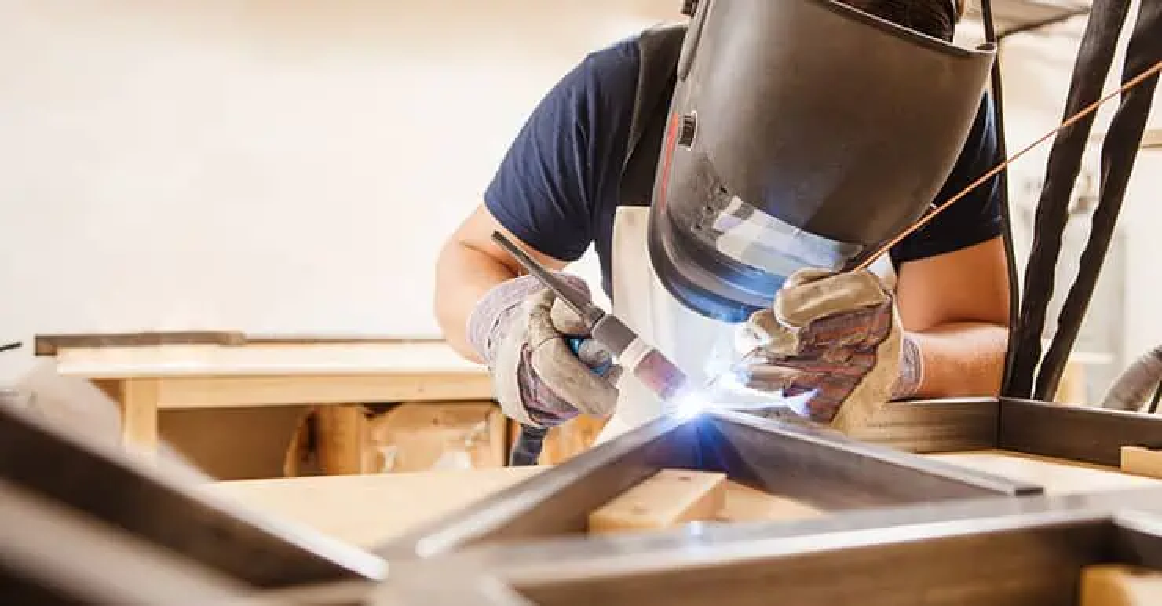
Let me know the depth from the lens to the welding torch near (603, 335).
About 1356 mm from the camera.
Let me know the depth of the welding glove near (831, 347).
About 1314 mm from the camera.
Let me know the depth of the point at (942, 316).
About 1853 mm from the camera.
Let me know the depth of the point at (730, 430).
About 1115 mm from the camera.
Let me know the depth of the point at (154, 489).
About 714 mm from the camera.
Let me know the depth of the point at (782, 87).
About 1184 mm from the camera.
